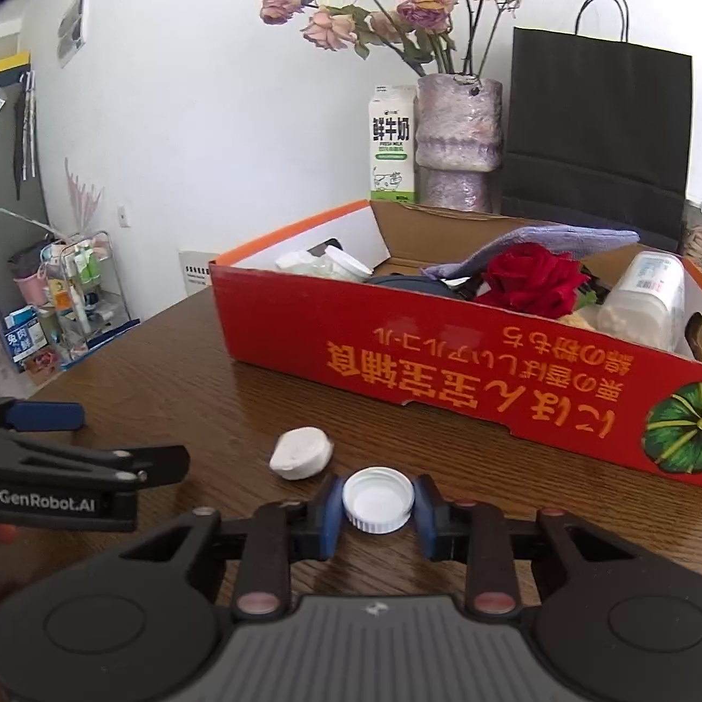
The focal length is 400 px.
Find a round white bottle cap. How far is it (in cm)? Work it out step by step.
Location: (377, 499)
Opposite edges: (378, 466), (378, 534)
Size in the image = 534 - 466 = 68 px
Physical size ≈ 2.7 cm
Depth = focal length * physical size / size in the image = 400 * 2.7 / 68 = 15.9 cm
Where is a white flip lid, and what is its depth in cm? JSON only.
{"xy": [301, 452], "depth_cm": 18.4}
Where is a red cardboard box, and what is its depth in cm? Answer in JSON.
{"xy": [485, 372], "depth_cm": 18.6}
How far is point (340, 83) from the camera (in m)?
0.610
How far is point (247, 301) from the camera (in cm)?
22.8
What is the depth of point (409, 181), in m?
0.579
